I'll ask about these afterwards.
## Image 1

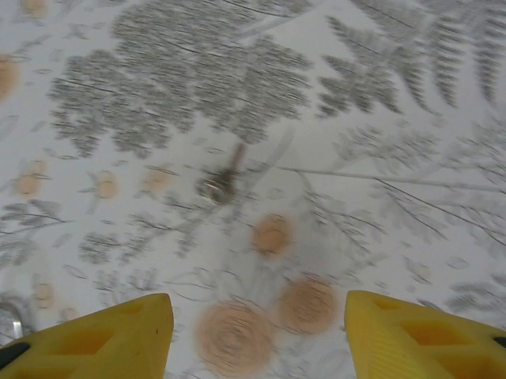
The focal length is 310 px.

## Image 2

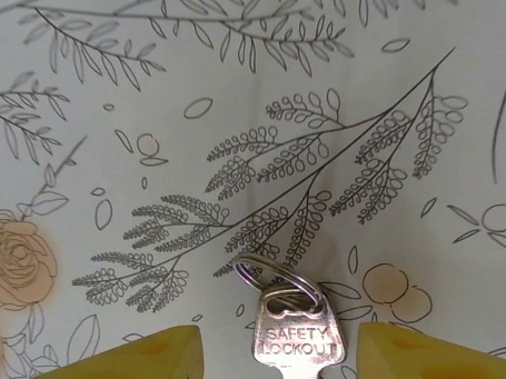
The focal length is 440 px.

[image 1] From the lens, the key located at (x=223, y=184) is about 16 cm away.
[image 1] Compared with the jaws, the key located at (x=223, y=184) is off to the left.
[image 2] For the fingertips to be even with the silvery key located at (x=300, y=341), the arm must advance 1 cm.
